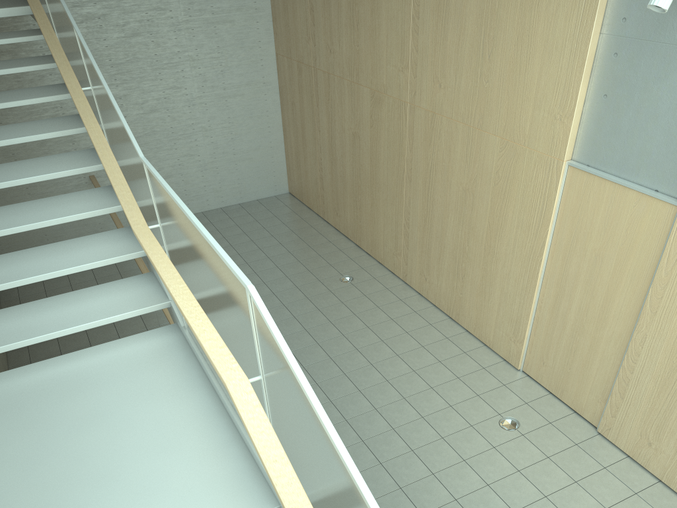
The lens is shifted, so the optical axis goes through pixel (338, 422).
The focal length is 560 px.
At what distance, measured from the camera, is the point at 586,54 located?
3.92 meters

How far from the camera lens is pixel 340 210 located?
8167 mm

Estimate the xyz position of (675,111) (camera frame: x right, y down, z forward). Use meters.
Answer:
(2.15, -1.98, 3.58)

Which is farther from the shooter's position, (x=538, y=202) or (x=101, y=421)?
(x=538, y=202)

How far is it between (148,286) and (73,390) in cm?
97

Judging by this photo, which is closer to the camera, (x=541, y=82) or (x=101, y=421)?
(x=101, y=421)

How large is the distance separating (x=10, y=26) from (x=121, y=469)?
23.4 ft

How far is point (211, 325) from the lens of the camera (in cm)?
221

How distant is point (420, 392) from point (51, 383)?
133 inches

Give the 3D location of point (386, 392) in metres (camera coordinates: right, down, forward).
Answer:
(0.48, -0.29, 5.58)

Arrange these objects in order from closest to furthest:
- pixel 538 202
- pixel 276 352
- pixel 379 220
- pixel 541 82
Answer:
pixel 276 352 → pixel 541 82 → pixel 538 202 → pixel 379 220

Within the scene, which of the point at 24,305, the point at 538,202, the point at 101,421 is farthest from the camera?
the point at 538,202

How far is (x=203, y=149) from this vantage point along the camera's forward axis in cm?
867

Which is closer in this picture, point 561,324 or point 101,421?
point 101,421

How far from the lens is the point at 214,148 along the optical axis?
8.72m

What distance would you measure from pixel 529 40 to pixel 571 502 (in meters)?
3.59

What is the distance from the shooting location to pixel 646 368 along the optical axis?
14.2ft

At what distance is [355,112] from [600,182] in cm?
379

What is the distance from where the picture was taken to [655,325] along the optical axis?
4.15 metres

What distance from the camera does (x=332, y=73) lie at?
7064mm

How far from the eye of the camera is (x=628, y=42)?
3.70 metres

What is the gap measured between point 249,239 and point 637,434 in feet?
19.7

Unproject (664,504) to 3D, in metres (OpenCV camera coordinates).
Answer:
(2.56, 0.65, 4.42)
